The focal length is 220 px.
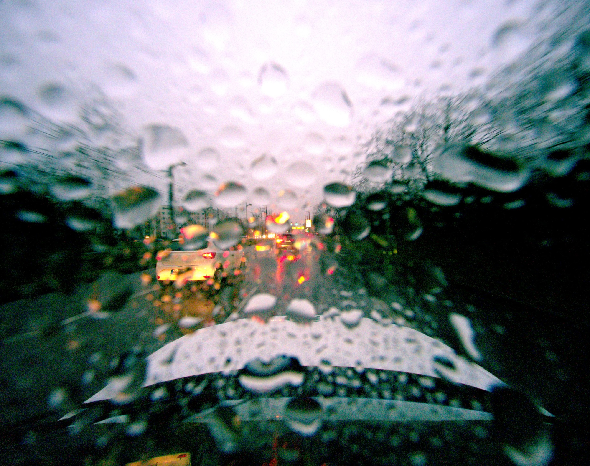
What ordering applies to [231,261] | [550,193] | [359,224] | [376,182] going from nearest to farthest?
[231,261]
[550,193]
[376,182]
[359,224]

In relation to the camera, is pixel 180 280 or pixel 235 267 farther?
pixel 235 267

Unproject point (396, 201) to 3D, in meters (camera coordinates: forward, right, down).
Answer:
(25.82, 11.39, -3.50)

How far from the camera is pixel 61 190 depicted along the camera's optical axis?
19.9 metres

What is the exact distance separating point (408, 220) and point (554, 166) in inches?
692

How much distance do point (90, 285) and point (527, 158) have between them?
18153 millimetres

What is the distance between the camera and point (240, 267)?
339 inches

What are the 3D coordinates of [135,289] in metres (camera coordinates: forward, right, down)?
(5.34, -3.96, 1.38)

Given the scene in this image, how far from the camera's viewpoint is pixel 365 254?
15.6 m

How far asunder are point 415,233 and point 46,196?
4088cm

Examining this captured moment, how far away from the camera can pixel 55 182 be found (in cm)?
1916

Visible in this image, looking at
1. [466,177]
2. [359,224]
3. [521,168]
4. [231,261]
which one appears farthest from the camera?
[359,224]

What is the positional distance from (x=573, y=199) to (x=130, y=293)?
15.4m

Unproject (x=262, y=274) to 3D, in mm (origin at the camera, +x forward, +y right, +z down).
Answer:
(8156, -1351, 1565)

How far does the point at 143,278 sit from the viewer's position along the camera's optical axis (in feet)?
18.1

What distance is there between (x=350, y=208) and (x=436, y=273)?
1248 inches

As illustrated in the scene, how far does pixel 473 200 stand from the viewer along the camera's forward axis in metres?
15.5

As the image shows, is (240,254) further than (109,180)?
No

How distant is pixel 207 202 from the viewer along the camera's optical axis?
20092 millimetres

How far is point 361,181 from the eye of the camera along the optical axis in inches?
784

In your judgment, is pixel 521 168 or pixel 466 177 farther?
pixel 466 177

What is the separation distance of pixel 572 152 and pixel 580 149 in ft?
0.77

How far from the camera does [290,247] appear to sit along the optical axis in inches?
671
